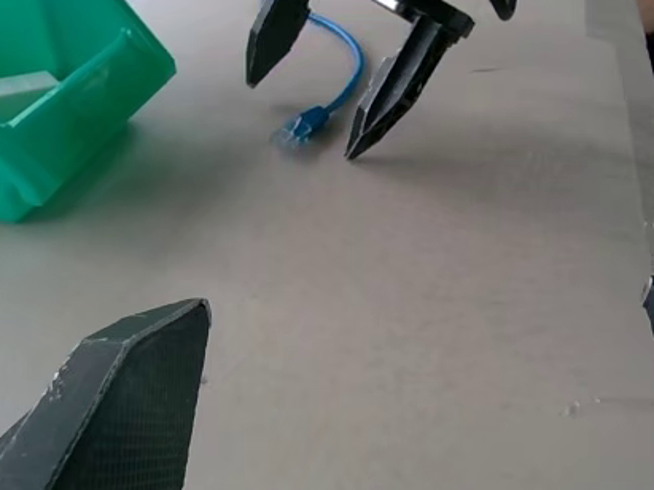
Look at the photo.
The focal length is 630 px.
Pixel [460, 331] or pixel [363, 245]: which one is farther away from the camera? Use a full sentence.

Of pixel [460, 331] and pixel [363, 245], the one sitting further away is pixel [363, 245].

Depth of pixel [519, 123] from the viewer? Measure in inches. Tell me briefly.

The camera sees pixel [519, 123] at a depth of 13.6 in.

Let me know the depth of pixel [400, 428]. Measure in inches. Tell me briefly.

The picture puts pixel [400, 428] at a depth of 7.5 in.

How far is pixel [223, 159] from me, looking through this camera? Measure in inches. Use a full sentence.

The estimated depth of pixel [223, 159] from the camera is 12.1 in.

What distance separates pixel [16, 46] from the camera? Measure in inches. Tell me briefly.

The range from the camera to pixel [16, 46] is 12.4 in.

depth from camera for pixel [576, 245]
Measure in inches. Use a full sentence.

Relative to the camera, pixel [576, 245] sits at a depth of 10.4 in.

How much distance lies between pixel [16, 46] and pixel [519, 123], point to point? Measure in inches. Tell me briefly.

Pixel [16, 46] and pixel [519, 123] are 10.2 in apart.

